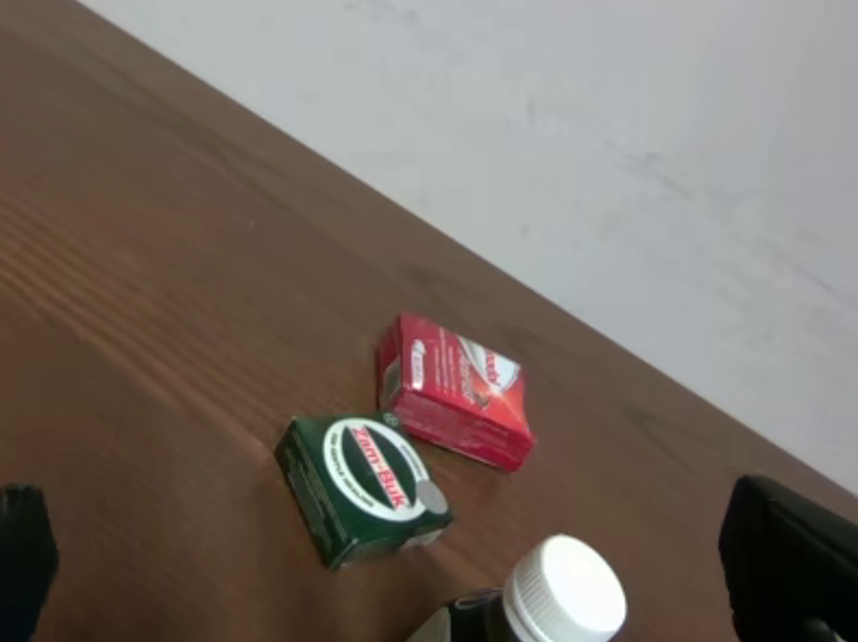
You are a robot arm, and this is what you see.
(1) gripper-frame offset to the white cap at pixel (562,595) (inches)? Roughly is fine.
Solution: Right 2 inches, down 4 inches and forward 2 inches
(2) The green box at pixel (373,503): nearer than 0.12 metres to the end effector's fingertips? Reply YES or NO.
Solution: NO
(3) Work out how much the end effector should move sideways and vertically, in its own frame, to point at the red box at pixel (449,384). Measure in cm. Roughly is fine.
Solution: Right 4 centimetres and down 15 centimetres
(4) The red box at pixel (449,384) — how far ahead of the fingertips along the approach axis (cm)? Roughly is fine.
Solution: 25 centimetres
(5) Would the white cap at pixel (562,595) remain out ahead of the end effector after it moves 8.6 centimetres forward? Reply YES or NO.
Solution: NO
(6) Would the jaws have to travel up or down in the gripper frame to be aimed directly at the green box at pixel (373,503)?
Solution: Down
